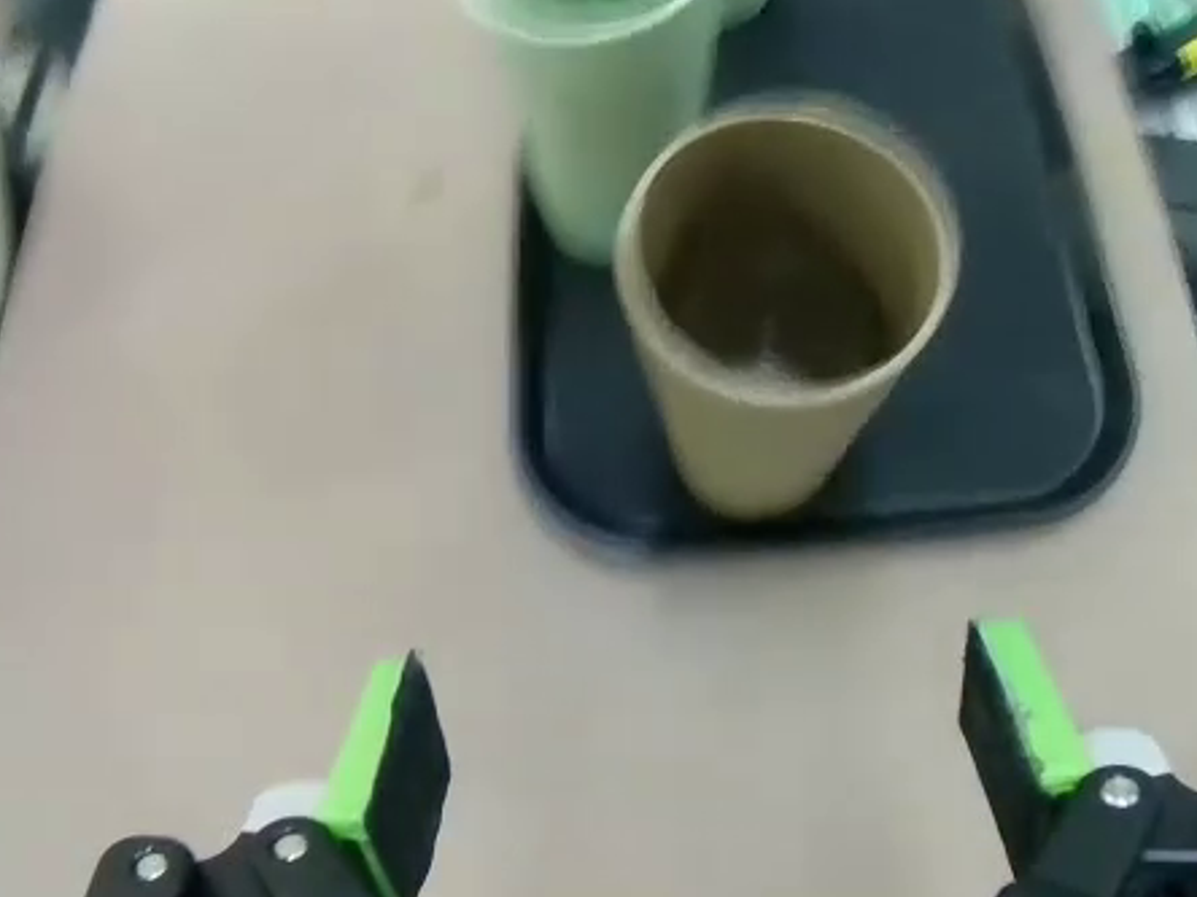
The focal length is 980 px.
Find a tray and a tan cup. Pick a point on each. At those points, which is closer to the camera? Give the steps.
Tray: pixel (899, 14), depth ≈ 48.4 cm
Tan cup: pixel (785, 251), depth ≈ 34.5 cm
Depths: 34.5 < 48.4
Answer: tan cup
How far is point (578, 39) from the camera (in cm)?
27.6
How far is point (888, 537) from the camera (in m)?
0.372
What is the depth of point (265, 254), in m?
0.426
